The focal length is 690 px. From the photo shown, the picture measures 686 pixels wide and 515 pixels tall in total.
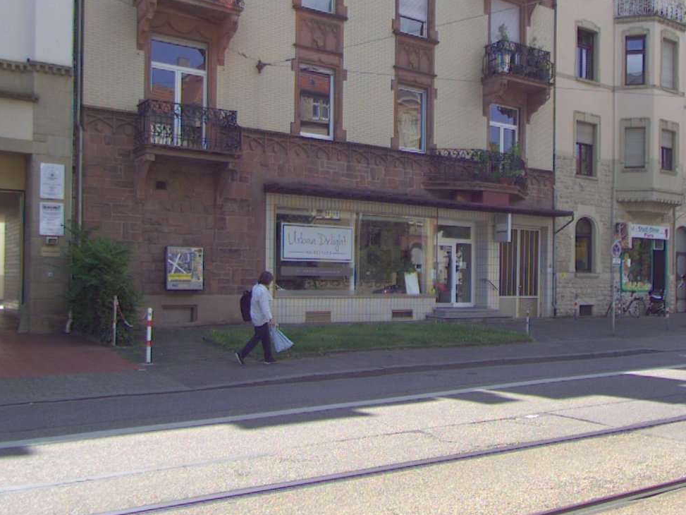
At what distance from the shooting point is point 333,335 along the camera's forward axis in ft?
44.9

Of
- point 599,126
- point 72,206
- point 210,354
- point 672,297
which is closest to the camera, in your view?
point 210,354

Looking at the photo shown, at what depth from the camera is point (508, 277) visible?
2428 cm

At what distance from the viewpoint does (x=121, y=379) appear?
9.84 metres

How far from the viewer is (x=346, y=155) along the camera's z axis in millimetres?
20352

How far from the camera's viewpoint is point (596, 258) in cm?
2650

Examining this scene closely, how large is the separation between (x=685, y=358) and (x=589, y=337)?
151 inches

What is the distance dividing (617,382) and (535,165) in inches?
619

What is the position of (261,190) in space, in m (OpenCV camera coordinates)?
(-2.21, -1.73, 18.84)

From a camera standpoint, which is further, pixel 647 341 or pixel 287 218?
pixel 287 218

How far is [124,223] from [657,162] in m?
20.6

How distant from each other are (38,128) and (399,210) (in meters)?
10.4

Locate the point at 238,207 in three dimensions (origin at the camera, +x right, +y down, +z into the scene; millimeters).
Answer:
(-2755, -1275, 18462)

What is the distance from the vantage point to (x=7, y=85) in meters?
15.5

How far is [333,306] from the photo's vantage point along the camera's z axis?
20.0m

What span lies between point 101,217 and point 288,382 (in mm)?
8604

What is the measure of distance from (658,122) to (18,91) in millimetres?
22617

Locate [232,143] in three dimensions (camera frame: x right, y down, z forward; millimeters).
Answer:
(-2885, -2845, 18209)

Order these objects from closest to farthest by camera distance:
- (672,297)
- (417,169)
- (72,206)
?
(72,206) → (417,169) → (672,297)

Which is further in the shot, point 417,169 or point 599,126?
point 599,126

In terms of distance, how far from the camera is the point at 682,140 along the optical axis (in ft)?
97.7

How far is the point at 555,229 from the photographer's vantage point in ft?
82.8
